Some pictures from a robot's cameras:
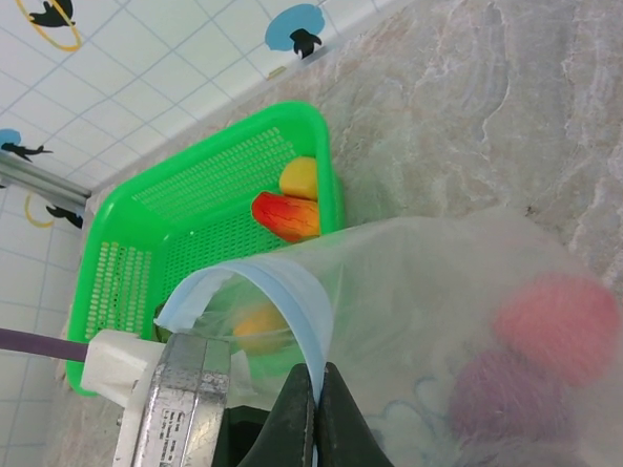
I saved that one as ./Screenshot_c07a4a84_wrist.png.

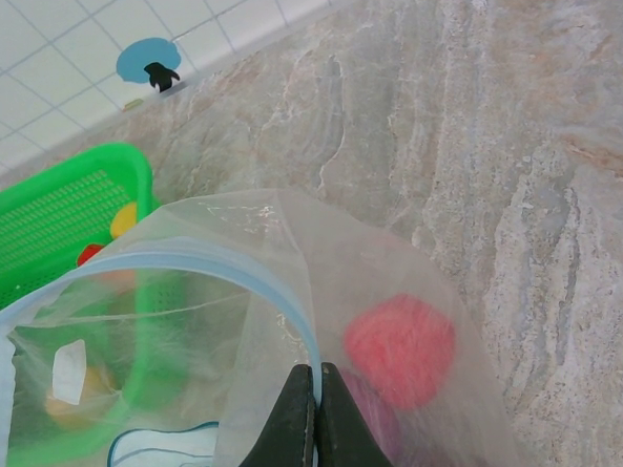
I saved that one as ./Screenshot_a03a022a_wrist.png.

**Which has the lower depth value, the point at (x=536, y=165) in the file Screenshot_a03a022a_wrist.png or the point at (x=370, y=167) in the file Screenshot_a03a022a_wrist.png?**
The point at (x=536, y=165) in the file Screenshot_a03a022a_wrist.png

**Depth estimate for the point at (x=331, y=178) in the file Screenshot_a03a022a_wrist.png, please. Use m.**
About 0.396 m

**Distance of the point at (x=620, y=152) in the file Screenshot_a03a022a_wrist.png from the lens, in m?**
About 0.310 m

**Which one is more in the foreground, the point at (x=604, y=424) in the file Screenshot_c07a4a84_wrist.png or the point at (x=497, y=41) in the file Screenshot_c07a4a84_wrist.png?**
The point at (x=604, y=424) in the file Screenshot_c07a4a84_wrist.png

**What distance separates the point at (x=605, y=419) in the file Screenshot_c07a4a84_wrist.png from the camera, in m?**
About 0.262 m

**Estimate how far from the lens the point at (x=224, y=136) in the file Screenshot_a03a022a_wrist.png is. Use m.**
About 0.473 m

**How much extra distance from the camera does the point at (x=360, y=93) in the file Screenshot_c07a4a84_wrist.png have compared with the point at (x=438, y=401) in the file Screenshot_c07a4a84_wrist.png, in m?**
About 0.190 m

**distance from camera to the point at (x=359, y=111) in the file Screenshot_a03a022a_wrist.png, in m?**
About 0.415 m

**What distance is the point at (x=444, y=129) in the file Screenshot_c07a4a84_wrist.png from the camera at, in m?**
About 0.417 m

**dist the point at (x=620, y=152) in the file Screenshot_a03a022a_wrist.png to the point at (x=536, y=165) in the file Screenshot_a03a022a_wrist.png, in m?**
About 0.057 m

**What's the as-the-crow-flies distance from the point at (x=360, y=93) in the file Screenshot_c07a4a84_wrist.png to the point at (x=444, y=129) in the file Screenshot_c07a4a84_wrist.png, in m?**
About 0.127 m

